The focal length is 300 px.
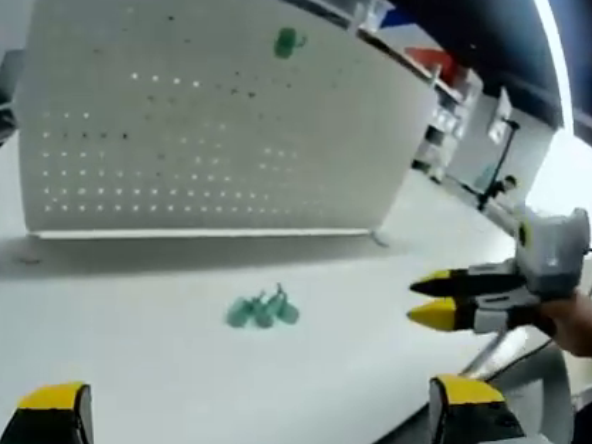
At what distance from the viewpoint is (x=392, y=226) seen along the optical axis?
0.824 metres

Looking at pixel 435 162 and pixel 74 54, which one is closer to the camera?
pixel 74 54

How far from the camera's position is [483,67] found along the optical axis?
374.8 cm

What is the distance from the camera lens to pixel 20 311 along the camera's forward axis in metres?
0.214

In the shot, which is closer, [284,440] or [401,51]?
[284,440]

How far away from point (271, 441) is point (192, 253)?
0.285 meters

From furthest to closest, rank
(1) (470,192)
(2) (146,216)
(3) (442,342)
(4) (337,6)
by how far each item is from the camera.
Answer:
1. (4) (337,6)
2. (1) (470,192)
3. (3) (442,342)
4. (2) (146,216)

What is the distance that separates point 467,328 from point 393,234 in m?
0.550

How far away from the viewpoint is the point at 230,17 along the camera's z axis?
0.303 meters

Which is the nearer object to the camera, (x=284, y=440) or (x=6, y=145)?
(x=284, y=440)

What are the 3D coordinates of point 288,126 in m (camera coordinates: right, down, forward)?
(-0.008, -0.143, 0.440)

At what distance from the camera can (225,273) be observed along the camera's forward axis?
1.341 ft

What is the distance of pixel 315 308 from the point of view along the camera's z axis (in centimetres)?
41.4

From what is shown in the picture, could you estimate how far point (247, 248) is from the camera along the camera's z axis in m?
0.480

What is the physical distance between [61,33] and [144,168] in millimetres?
212

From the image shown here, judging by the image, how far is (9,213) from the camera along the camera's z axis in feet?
1.043

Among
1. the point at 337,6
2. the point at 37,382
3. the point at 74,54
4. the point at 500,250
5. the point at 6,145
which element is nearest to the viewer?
the point at 37,382

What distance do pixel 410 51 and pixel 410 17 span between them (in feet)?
1.694

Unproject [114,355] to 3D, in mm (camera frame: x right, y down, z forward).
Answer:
(-175, 130, 235)

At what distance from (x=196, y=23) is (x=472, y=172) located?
535.5 centimetres

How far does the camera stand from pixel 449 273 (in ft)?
0.960

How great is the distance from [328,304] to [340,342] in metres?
0.073

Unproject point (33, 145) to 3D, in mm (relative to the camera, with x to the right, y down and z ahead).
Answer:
(-307, -101, 251)
